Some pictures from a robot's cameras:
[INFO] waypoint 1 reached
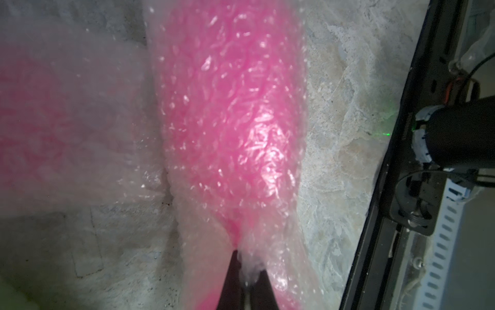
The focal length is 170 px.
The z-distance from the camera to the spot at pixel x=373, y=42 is 19.9 cm.
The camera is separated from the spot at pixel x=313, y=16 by 18.2 cm.
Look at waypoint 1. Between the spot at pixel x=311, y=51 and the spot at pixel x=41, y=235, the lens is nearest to the spot at pixel x=41, y=235.
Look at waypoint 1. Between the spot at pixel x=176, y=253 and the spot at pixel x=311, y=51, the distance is 22.4 cm.
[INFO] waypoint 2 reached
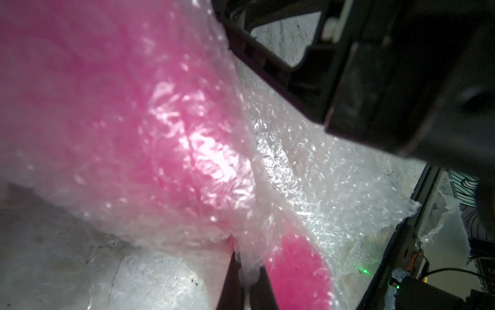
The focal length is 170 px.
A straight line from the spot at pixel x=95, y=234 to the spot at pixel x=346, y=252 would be 25.4 cm long.
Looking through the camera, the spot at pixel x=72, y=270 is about 10.5 cm away.
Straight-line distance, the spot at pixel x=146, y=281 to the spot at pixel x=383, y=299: 28.8 cm.
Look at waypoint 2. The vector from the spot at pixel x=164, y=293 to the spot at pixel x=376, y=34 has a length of 17.6 cm.
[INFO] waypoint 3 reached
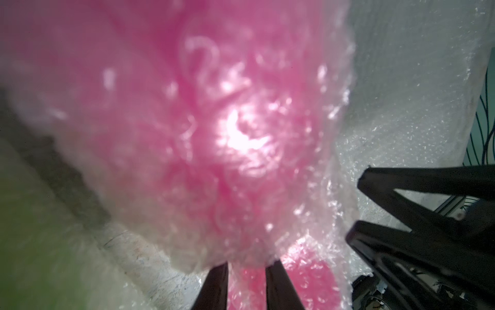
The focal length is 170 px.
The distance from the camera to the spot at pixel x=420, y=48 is 18.6 cm.
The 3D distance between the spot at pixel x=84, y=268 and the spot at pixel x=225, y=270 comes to 9.5 cm.
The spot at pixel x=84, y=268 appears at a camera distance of 10.7 cm.
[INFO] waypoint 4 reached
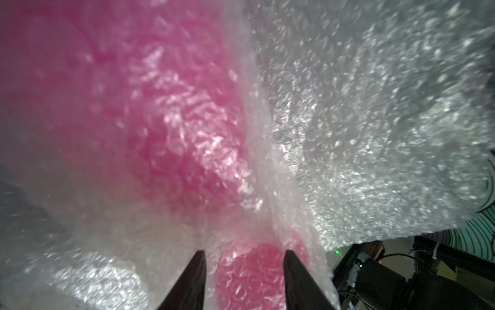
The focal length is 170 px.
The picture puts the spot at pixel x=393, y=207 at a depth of 15.2 cm.
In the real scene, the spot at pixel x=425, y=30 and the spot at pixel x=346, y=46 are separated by 3.5 cm, point to point.
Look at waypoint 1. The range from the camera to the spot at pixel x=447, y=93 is 20.3 cm.
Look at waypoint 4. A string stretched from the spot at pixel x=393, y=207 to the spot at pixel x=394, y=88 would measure 10.3 cm.
